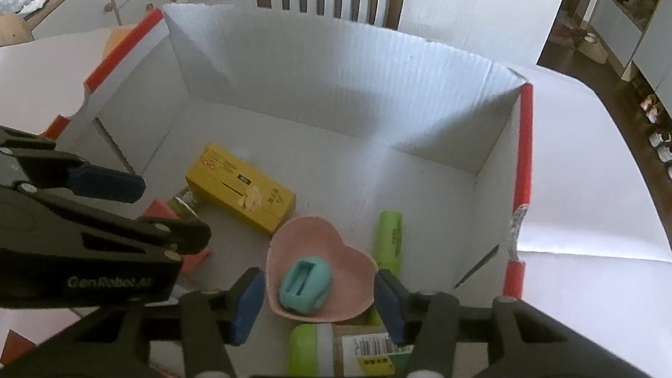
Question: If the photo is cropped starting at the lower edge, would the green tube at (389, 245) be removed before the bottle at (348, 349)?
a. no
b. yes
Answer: a

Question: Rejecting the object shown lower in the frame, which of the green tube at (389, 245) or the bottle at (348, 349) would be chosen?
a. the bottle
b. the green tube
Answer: b

